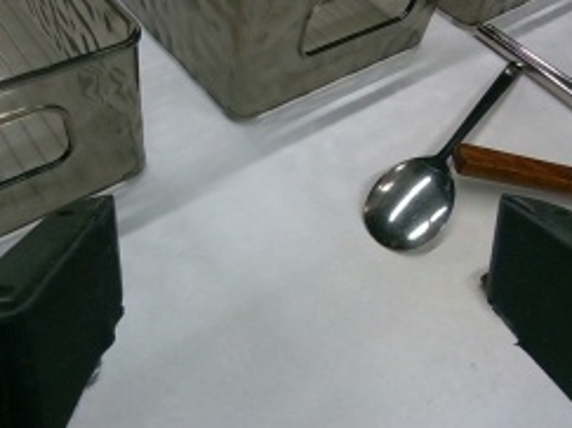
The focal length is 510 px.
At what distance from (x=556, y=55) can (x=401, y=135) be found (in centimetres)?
15.2

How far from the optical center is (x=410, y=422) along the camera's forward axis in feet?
0.623

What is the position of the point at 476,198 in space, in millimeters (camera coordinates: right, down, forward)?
(95, -8, 258)

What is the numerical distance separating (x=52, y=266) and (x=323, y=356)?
14.4 cm

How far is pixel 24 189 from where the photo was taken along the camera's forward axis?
19.4 centimetres

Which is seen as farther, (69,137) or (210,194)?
(210,194)

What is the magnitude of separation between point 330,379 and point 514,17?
0.302 metres

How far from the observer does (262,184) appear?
0.244 metres

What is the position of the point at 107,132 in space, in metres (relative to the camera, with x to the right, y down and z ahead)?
(-0.072, -0.033, 0.201)

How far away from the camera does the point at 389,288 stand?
0.221m

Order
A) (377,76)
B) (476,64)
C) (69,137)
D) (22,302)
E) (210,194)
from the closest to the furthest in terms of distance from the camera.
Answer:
(22,302) → (69,137) → (210,194) → (377,76) → (476,64)

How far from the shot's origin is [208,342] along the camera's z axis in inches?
7.71

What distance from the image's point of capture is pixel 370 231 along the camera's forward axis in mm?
236

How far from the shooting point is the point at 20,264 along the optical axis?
0.236 feet

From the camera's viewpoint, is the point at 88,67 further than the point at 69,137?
No

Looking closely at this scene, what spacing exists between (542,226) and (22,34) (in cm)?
29.0

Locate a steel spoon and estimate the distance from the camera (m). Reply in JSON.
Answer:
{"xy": [408, 208], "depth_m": 0.239}

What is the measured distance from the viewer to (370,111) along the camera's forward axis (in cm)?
28.5
